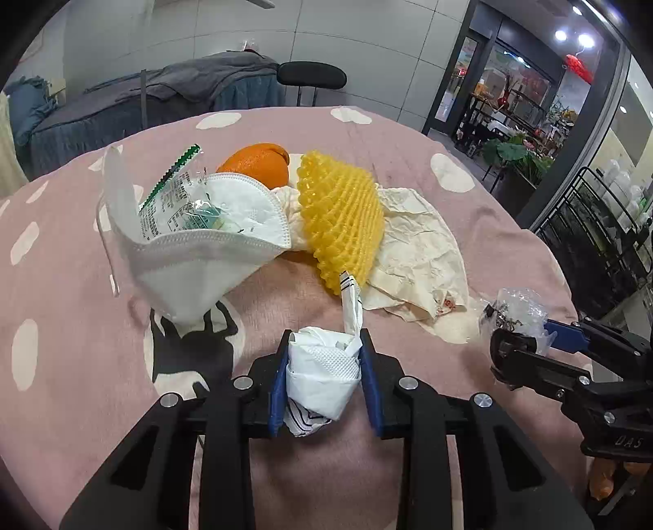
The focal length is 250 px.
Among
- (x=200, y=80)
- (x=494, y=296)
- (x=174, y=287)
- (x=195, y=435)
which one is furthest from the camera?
(x=200, y=80)

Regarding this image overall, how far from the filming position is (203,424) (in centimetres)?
6.3

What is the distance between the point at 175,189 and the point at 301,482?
17.3 cm

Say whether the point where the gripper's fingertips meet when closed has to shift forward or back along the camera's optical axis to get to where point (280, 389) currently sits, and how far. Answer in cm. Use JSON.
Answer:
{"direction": "back", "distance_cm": 4.7}

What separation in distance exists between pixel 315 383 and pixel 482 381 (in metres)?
0.120

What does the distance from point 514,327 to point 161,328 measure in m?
0.199

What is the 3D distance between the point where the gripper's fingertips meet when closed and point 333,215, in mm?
71

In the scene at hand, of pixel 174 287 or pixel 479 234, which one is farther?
pixel 479 234

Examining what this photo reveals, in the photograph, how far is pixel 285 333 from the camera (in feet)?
0.378

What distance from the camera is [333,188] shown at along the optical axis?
146 millimetres

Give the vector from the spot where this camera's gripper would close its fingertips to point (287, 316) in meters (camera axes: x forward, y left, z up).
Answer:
(0.015, 0.024, 0.009)

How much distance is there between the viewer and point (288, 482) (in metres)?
0.085

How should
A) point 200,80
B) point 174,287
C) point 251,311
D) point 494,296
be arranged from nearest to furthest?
point 174,287 < point 251,311 < point 494,296 < point 200,80

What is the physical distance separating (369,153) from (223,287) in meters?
0.236

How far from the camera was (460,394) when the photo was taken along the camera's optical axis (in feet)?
0.412

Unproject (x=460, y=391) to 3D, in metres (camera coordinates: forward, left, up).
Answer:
(0.127, -0.082, -0.073)

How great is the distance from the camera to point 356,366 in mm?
100

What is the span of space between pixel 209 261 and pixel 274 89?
1058 mm

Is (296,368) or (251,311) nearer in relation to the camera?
(296,368)

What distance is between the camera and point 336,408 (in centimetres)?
9.3

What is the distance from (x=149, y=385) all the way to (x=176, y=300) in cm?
5.9

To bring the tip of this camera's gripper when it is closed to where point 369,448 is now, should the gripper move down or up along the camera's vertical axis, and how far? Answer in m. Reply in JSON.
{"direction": "down", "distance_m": 0.052}

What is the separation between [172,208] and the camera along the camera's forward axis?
0.397ft

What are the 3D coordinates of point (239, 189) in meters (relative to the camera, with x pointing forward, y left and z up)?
(0.146, 0.056, 0.053)

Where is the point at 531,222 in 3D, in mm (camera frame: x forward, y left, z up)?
(1222, -1341, 336)

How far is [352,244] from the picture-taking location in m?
0.159

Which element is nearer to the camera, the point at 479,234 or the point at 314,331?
the point at 314,331
